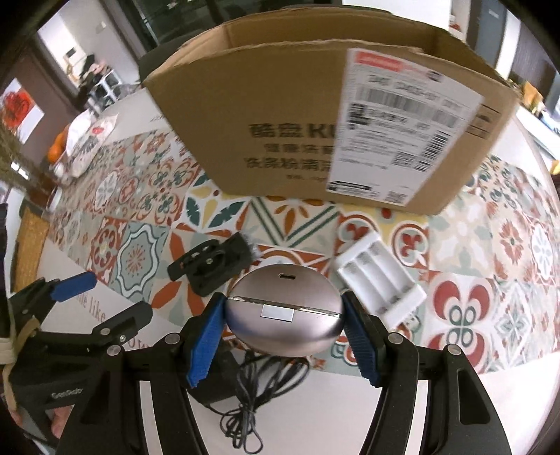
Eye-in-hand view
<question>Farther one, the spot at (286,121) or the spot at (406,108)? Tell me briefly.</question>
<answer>The spot at (286,121), by depth.</answer>
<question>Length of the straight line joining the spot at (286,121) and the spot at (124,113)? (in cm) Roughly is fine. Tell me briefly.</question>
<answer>roughly 67 cm</answer>
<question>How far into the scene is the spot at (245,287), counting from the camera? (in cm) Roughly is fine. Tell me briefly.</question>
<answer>Around 11 cm.</answer>
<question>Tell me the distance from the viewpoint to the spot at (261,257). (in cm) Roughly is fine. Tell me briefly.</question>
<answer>About 20 cm.</answer>
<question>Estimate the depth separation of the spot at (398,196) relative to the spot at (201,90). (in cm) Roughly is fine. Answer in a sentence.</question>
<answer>It's 7 cm farther away.</answer>
